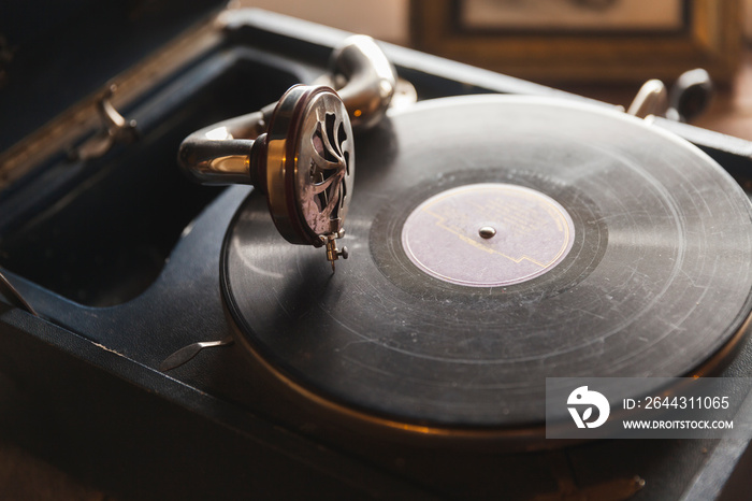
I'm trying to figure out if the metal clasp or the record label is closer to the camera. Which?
record label
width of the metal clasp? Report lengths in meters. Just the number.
0.024
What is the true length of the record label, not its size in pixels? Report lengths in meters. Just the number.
0.079
